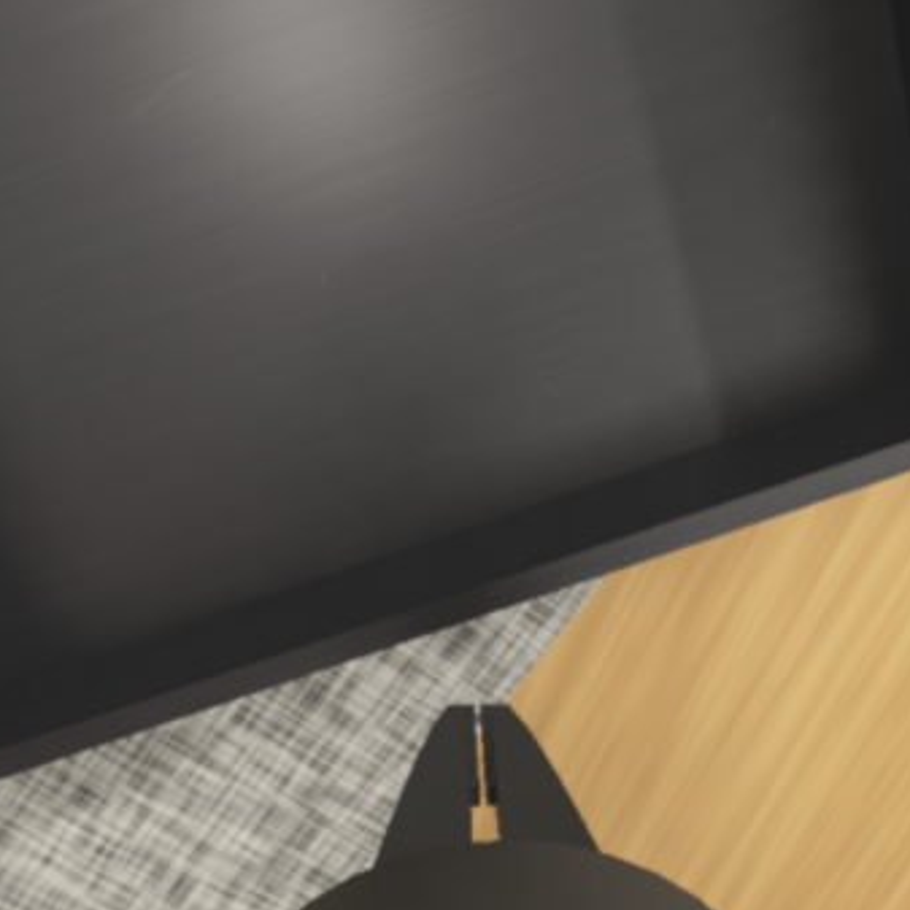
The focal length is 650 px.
image from the wrist: is it up or down to get on the tray @ [303, 309]
=> Up
How far into the scene is the tray @ [303, 309], counting from the camera?
=> 16.4cm
Camera frame question: should the TCP go up or down to point at pixel [292, 39]?
=> Up
